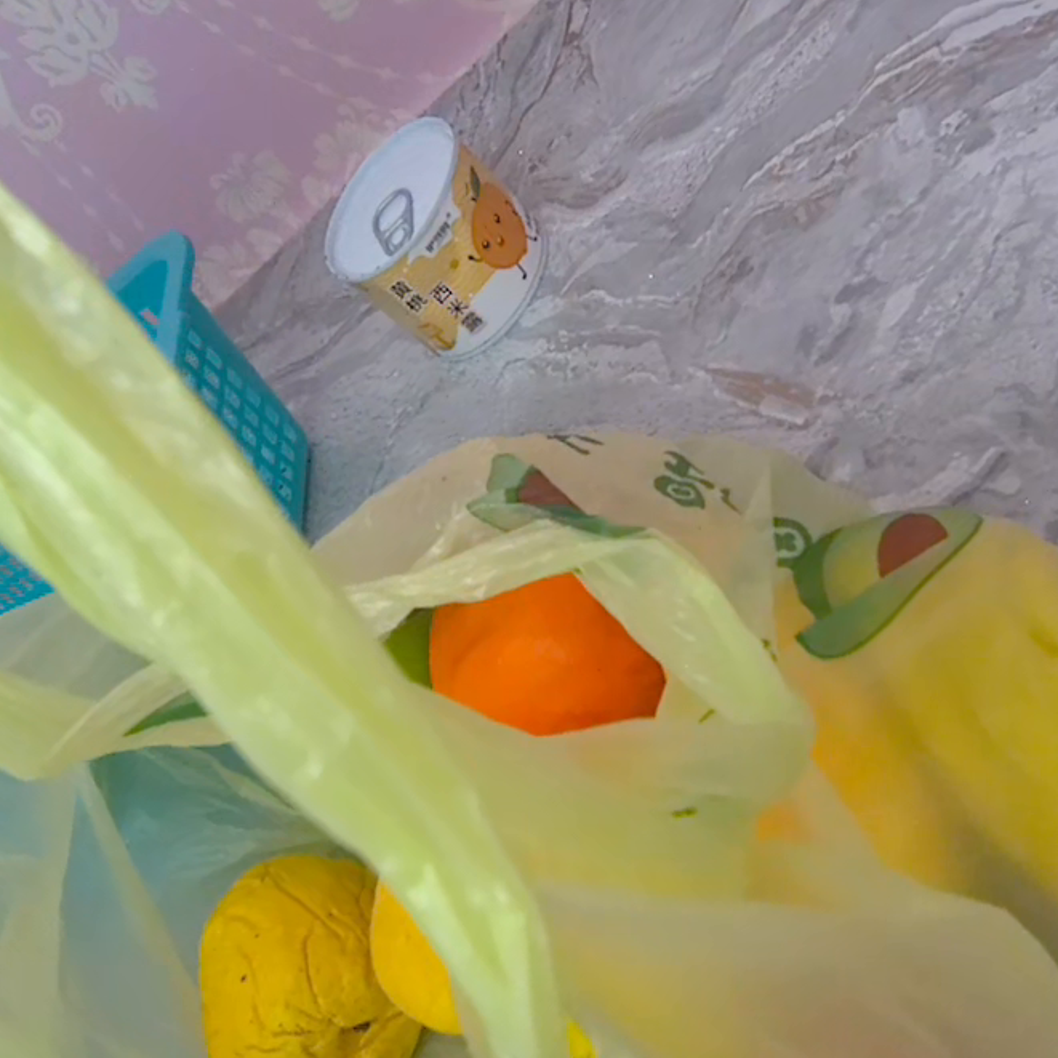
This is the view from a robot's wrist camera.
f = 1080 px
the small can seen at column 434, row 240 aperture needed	9.2 centimetres
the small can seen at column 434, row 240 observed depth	43.0 centimetres
